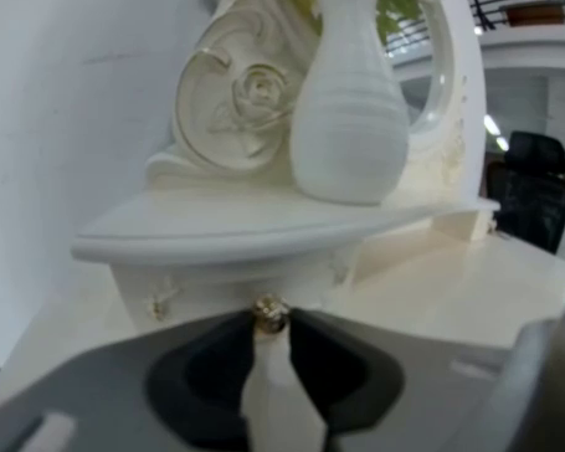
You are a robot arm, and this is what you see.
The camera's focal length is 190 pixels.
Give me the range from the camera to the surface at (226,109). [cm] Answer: Looks like 15.7 centimeters.
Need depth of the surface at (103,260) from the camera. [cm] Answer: 5.8 centimeters.
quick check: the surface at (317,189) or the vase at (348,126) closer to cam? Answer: Going with the vase at (348,126).
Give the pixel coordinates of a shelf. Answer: (186,240)
